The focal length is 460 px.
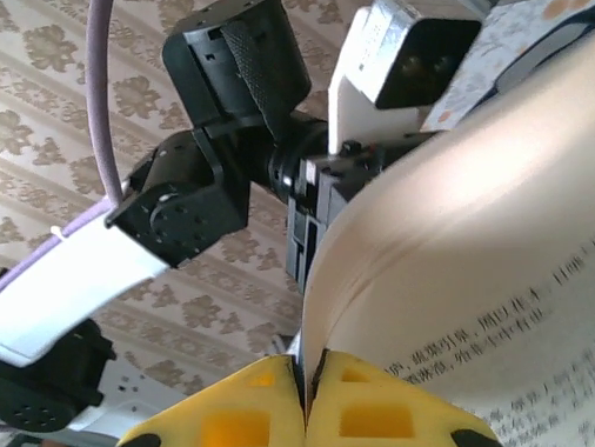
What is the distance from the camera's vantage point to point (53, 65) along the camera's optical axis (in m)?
0.662

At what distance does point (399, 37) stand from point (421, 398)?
132 millimetres

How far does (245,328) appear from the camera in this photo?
0.880 meters

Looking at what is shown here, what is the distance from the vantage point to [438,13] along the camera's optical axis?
0.544 ft

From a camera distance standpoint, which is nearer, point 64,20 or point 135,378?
point 135,378

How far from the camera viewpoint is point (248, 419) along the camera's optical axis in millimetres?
73

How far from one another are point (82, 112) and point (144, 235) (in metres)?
0.503

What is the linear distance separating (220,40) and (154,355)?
73.7 cm

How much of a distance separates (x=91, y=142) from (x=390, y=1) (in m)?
0.651

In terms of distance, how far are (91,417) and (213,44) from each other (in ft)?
1.084

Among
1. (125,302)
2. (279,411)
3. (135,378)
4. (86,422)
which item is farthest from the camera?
(125,302)

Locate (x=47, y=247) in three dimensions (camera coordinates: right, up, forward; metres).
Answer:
(-0.167, -0.016, 0.306)

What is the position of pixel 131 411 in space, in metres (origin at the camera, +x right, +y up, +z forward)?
(-0.152, -0.171, 0.425)

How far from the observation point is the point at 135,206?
0.895 ft

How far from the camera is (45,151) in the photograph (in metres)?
0.694

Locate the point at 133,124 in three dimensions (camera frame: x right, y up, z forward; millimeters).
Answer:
(-259, 157, 717)

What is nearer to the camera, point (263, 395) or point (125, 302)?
point (263, 395)

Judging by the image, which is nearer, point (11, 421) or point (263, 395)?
point (263, 395)

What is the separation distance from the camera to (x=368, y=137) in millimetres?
216

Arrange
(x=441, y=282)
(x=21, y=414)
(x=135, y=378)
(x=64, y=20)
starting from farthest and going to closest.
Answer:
1. (x=64, y=20)
2. (x=135, y=378)
3. (x=21, y=414)
4. (x=441, y=282)

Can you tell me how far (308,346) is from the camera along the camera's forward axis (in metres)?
0.086

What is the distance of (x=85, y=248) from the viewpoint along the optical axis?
0.291 meters

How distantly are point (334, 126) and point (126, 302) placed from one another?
2.254ft
